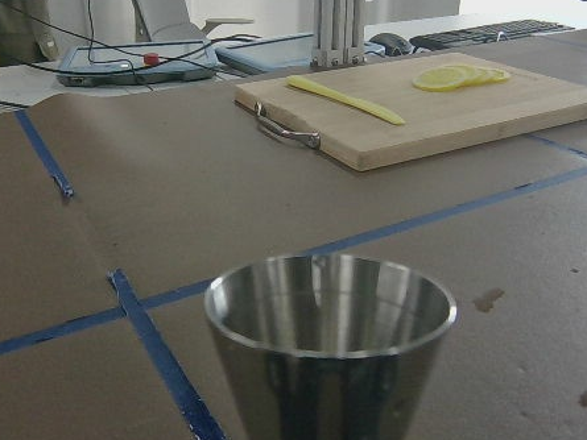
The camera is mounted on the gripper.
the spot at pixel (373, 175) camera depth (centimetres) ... 48.9
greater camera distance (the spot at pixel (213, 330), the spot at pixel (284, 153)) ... spot at pixel (284, 153)
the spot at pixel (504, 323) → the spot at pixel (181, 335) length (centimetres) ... 16.5
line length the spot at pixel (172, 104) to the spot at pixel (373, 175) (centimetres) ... 27.3
